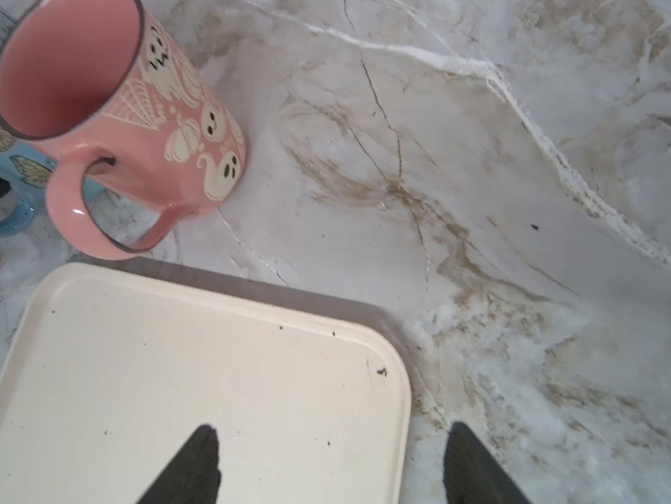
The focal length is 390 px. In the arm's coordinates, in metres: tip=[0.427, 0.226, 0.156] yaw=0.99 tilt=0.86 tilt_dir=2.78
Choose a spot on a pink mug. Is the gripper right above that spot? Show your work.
Pink mug: at (149, 124)
Where the gripper would land: (386, 409)
Gap right in the picture ≈ -0.099 m
Gap up in the picture ≈ 0.124 m
Picture right, in the arm's axes = (cos(yaw), sin(yaw)) = (cos(0.99), sin(0.99)) = (0.549, 0.836)
Picture up, in the arm's axes = (-sin(yaw), cos(yaw)) = (-0.836, 0.549)
Move = gap right · picture right + gap up · picture up = -0.099 · (0.549, 0.836) + 0.124 · (-0.836, 0.549) = (-0.158, -0.015) m
Target = tip + move = (0.427, 0.226) + (-0.158, -0.015) = (0.269, 0.211) m
Distance to move = √((-0.158)² + (-0.015)²) = 0.159 m
Lined up (within 0.02 m)? 0.159 ≥ 0.02, so no
